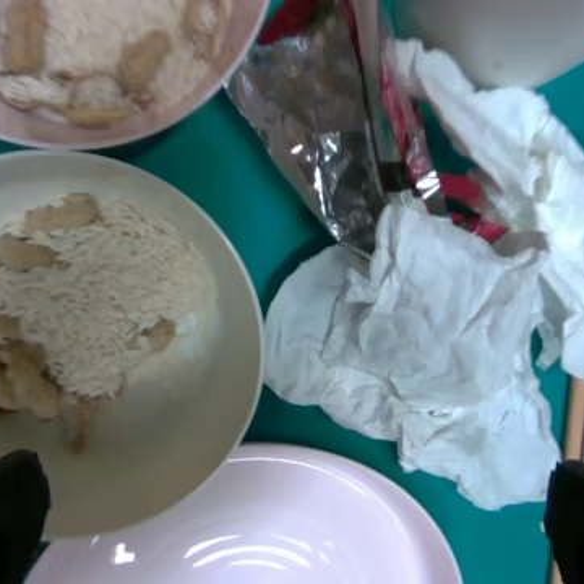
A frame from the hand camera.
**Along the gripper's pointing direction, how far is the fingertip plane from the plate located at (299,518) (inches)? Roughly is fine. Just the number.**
4

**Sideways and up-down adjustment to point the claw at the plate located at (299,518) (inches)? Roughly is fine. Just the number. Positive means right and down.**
0, 4

